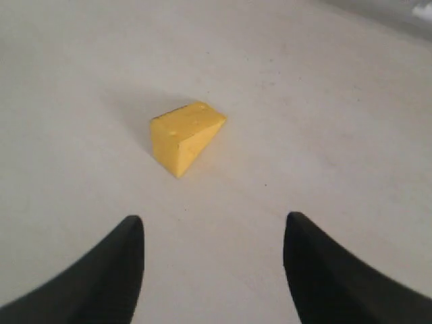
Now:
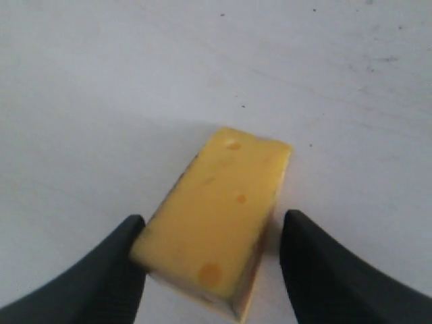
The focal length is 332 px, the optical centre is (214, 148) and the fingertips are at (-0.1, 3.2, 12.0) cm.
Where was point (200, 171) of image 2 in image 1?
[186, 110]
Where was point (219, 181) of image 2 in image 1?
[191, 116]
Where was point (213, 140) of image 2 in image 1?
[195, 103]
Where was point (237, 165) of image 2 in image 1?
[201, 114]
